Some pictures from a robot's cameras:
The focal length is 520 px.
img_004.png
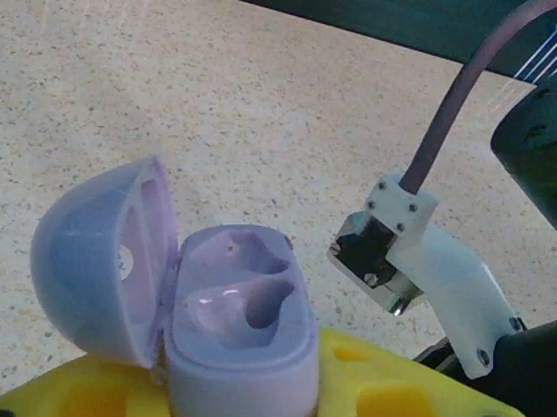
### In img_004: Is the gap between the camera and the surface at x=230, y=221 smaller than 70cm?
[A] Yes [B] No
[A]

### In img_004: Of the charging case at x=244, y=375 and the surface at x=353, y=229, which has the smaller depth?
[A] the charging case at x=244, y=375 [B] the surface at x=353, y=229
[A]

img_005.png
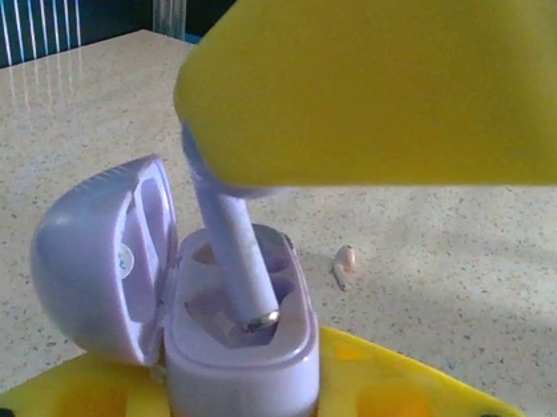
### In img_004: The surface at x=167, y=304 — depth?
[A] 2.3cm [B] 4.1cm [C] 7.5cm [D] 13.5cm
[C]

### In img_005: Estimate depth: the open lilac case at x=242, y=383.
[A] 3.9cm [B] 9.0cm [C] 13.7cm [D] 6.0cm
[D]

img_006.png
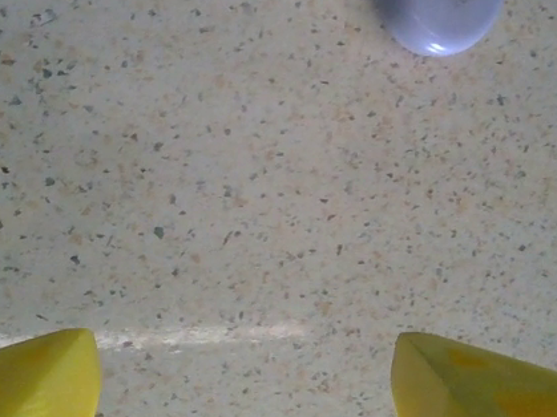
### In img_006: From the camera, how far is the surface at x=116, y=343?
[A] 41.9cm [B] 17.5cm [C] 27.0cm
[B]

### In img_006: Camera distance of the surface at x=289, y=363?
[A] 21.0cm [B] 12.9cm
[A]

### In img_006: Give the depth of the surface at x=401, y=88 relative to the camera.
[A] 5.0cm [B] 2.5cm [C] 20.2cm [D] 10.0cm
[C]

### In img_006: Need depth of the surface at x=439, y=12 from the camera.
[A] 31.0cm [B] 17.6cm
[B]

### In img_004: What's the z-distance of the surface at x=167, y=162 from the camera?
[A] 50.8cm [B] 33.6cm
[B]

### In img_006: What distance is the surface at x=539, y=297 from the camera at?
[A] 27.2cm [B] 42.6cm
[A]

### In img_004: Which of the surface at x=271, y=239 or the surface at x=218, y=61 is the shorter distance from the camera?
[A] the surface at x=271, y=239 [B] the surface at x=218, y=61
[A]

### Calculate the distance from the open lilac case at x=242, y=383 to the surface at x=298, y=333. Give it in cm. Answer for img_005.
1.0cm

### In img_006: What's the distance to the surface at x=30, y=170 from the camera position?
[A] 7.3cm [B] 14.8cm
[B]

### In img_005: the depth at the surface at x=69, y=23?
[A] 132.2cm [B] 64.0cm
[B]

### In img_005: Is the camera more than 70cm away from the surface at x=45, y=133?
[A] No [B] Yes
[A]

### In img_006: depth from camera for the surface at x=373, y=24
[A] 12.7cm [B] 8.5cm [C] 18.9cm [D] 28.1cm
[C]

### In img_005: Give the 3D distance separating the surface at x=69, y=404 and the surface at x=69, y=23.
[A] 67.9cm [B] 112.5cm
[A]

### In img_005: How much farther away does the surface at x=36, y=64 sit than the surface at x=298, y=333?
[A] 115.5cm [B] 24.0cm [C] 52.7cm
[C]

